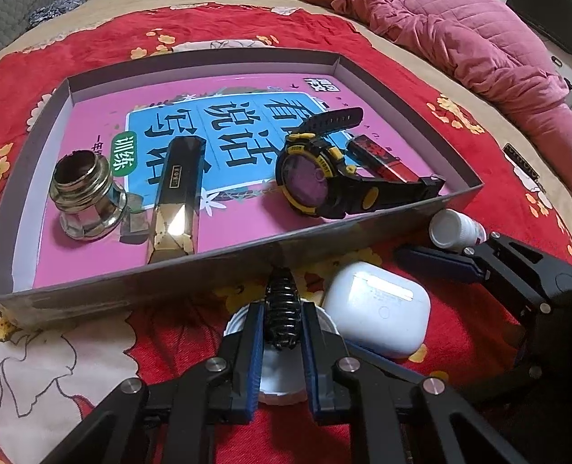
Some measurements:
Q: Please report the distance between the lens and the point at [122, 28].
A: 31.1 centimetres
Q: Between the point at [308, 282] and the point at [66, 129], how much farther out is the latter?
A: 2.4 centimetres
Q: Distance of the point at [260, 70] from the lens?
A: 25.8 centimetres
Q: In this photo, does the point at [348, 173] lie less than 24 centimetres from the point the shot was taken from? Yes or no?
A: Yes
Q: Let me know the depth of the point at [473, 210].
A: 19.6 centimetres
Q: So how far away from us is the point at [208, 193] in this picture?
A: 15.0 centimetres
Q: distance from the point at [66, 129] to the point at [348, 173]?
A: 22.4 centimetres
Q: How far are the point at [308, 282] and the point at [260, 70] from each other?
A: 23.3 centimetres
